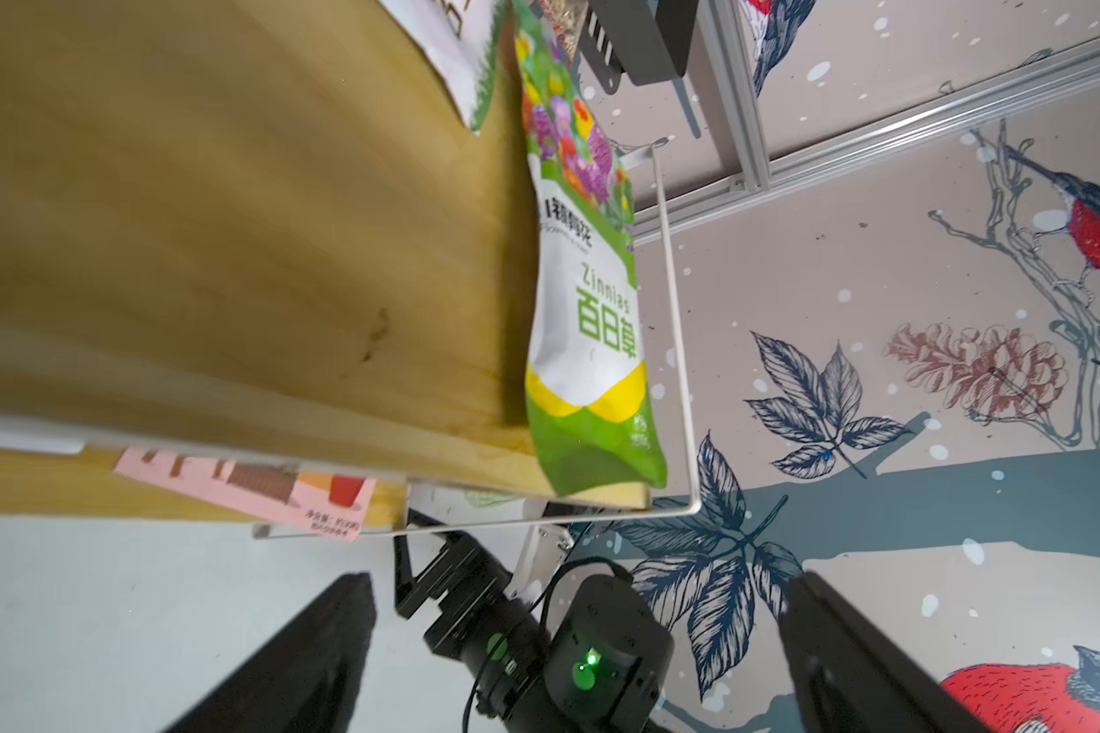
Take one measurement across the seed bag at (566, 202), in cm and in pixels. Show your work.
Real size ≈ 18.5 cm
Edges: (544, 25), (602, 485)
Size in pixels = √((602 - 544)² + (485 - 25)²) = 464 px
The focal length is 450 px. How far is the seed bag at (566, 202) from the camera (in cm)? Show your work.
Depth = focal length × real size / size in pixels = 450 × 18.5 / 464 = 17.9 cm
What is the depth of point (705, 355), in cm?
70.8
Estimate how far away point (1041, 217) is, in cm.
54.0
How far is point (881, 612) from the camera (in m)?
0.54
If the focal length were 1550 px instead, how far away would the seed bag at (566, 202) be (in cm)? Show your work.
Depth = focal length × real size / size in pixels = 1550 × 18.5 / 464 = 61.8 cm
